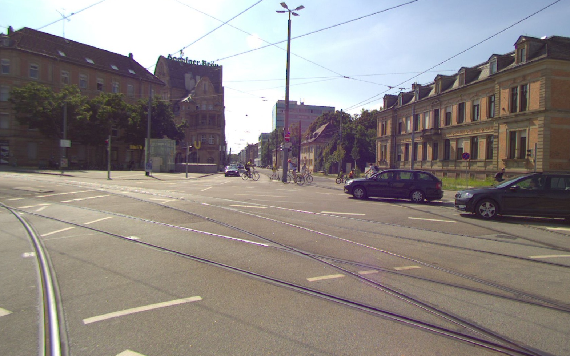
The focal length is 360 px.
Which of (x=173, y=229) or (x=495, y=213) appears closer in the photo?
(x=173, y=229)

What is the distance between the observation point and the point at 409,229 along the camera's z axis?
8.50 m

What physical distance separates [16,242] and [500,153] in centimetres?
3844

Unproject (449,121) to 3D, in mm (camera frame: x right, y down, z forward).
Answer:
(21236, -6961, 45025)

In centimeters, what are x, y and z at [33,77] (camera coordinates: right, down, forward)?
(-3527, -1366, 5260)

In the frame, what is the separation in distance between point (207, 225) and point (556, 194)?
9.77m

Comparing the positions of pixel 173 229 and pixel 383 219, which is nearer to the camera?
pixel 173 229

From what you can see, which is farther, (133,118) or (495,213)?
(133,118)

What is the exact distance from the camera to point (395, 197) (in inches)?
622

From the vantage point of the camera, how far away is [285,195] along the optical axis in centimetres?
1616

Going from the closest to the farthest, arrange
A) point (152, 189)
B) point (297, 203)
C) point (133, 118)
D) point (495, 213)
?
point (495, 213) → point (297, 203) → point (152, 189) → point (133, 118)

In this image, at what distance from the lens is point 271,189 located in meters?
19.9

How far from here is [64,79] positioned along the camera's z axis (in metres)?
47.8

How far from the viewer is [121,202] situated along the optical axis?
13.1 meters

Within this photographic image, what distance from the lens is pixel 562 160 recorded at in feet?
97.4

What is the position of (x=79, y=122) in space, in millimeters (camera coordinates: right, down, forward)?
(-26901, -7090, 48906)

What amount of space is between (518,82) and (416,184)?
25.3 meters

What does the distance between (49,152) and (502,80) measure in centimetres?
5958

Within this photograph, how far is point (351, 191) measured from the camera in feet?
54.7

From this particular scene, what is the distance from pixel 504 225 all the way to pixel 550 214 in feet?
6.94

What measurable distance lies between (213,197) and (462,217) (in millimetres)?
9861

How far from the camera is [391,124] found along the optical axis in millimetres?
58731

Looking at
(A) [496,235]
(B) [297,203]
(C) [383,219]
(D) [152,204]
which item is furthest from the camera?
(B) [297,203]
